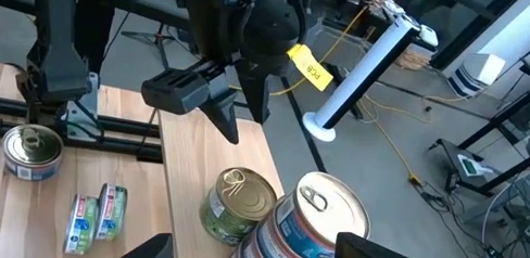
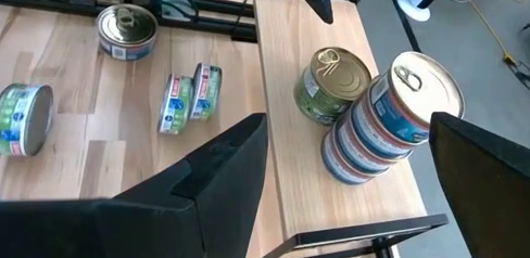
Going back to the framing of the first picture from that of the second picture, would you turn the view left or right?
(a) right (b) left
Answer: (a)
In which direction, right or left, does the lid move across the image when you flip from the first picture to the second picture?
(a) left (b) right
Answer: (b)
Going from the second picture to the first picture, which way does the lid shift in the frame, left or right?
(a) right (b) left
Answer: (b)
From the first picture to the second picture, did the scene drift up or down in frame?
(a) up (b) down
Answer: (a)
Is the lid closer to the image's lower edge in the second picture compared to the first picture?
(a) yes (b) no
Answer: (b)
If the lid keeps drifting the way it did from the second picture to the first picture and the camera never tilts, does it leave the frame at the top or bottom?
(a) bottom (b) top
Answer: (a)
